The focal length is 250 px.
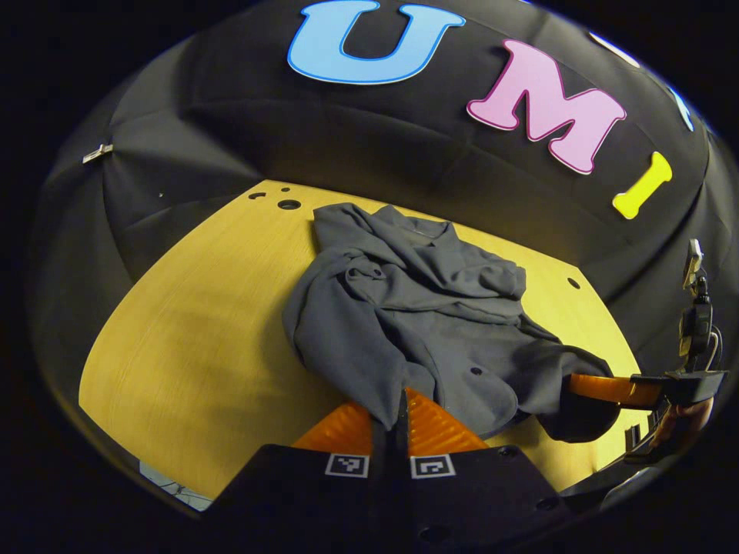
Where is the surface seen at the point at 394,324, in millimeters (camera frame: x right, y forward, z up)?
(29, 282, -63)

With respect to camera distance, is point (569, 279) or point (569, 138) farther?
point (569, 279)

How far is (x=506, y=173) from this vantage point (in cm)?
45.3

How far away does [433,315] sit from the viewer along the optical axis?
1.075 ft

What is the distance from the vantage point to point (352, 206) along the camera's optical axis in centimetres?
41.1

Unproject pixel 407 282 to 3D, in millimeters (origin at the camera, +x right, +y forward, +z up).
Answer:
(56, 361, -8)

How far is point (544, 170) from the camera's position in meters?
0.408

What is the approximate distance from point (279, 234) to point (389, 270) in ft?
0.729

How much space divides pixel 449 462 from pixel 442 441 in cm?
1.9

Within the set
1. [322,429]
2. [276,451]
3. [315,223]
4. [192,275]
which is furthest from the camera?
[315,223]

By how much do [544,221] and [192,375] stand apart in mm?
809

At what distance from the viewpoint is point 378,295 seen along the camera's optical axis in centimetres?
32.7

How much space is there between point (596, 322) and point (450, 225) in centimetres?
49.8

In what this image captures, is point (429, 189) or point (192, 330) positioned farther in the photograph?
point (429, 189)

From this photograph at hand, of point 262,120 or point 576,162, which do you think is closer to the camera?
point 576,162

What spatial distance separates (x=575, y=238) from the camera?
1.802ft

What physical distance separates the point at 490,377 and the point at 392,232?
11.01 inches

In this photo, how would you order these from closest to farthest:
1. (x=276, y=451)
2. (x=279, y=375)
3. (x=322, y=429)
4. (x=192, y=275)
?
(x=276, y=451) < (x=322, y=429) < (x=279, y=375) < (x=192, y=275)

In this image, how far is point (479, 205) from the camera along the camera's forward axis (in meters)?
0.563

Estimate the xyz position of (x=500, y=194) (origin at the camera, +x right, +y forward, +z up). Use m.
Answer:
(0.316, 0.511, 0.235)

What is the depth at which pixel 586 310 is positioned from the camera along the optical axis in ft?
1.535

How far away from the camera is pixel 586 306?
0.483 meters

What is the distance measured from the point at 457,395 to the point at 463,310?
157mm
